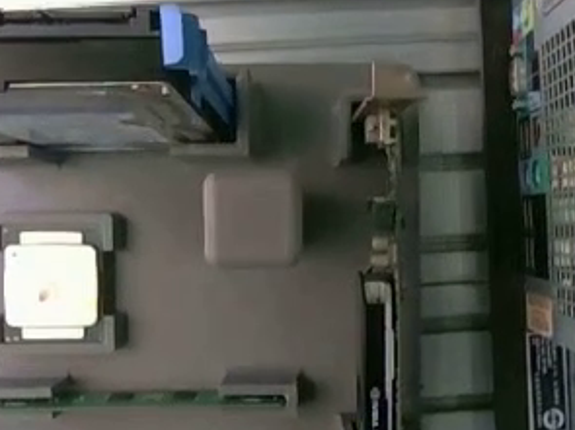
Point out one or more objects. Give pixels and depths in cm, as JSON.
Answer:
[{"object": "gpu", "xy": [384, 345], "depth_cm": 29.2}]

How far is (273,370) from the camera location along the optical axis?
1.212 ft

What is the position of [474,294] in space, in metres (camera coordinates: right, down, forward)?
(0.092, 0.039, 0.371)

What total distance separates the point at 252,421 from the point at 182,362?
44mm

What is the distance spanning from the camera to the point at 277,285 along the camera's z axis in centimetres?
37.0

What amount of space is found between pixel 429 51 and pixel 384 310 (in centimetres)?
14.5

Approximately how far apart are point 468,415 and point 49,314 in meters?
0.205

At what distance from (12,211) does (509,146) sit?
0.237 metres

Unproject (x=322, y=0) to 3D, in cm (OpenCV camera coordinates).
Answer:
(1.8, -10.3, 37.7)

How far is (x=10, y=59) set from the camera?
0.225m

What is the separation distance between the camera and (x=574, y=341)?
0.937ft

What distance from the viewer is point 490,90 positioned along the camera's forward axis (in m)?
0.356

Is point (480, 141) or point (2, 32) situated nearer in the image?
point (2, 32)

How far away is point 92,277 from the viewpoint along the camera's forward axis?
1.172ft

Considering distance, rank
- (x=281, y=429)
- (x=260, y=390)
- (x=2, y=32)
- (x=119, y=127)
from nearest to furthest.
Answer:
(x=2, y=32) < (x=119, y=127) < (x=260, y=390) < (x=281, y=429)

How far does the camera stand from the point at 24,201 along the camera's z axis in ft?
1.229

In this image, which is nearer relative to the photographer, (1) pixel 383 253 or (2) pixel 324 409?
(1) pixel 383 253

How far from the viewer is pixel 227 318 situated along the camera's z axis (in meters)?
0.371
